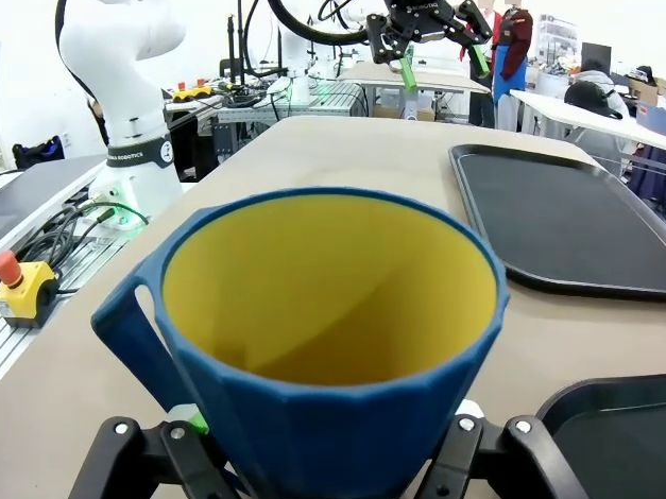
[request] Is there a mug in this image? True or false?
[reply] true
[request] If I'm looking through this camera, how far away is the spot at column 6, row 304? In centimetres, please. Tell me briefly.
[reply] From the lens, the spot at column 6, row 304 is about 37.9 cm away.
[request] Where along the depth axis is the spot at column 557, row 433, counting from the camera? In centimetres, please. Tell me briefly.
[reply] The spot at column 557, row 433 lies at roughly 15.5 cm from the camera.
